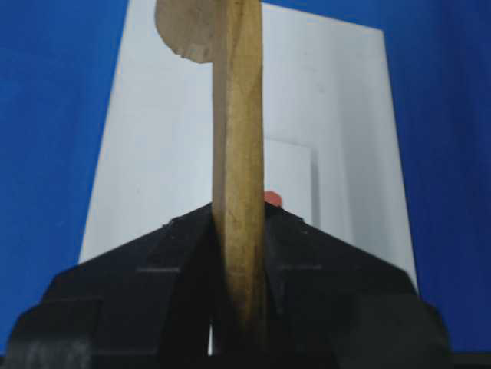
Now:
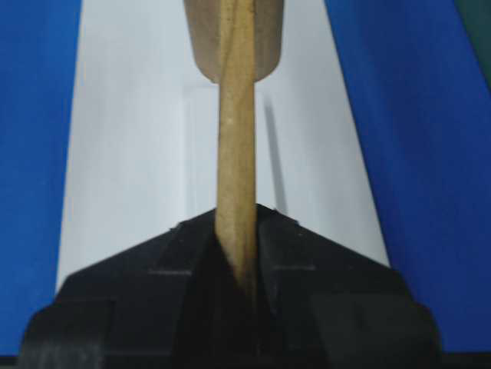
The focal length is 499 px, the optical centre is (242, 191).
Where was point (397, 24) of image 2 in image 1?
[453, 72]
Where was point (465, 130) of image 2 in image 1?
out of view
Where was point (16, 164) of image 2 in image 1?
[23, 195]
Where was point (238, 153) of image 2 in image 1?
moved
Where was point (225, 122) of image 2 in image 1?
moved
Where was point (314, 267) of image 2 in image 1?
on the gripper
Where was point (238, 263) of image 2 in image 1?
moved
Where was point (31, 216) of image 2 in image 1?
[34, 259]
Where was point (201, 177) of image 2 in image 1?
hidden
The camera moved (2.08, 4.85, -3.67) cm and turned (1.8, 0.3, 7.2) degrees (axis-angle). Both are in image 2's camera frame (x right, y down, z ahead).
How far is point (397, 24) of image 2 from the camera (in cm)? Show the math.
In image 1: (453, 72)
Lens distortion: small
With the camera's turn undone = (453, 72) rotated by (-1.8, -0.3, -7.2) degrees = (433, 64)
Shift in y = 64 − 24 = 40 px
Pixels from centre = 64 − 191 = -127 px
Depth = (focal length × move down − pixels from centre × move ahead) / shift = (499 × 4.85 − (-127) × (-3.67)) / 40 = (2420.15 − 466.09) / 40 = 1954.06 / 40 = 48.9 cm
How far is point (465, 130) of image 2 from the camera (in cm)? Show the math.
In image 1: out of view, so can't triangulate
Estimated depth ≈ 43.9 cm
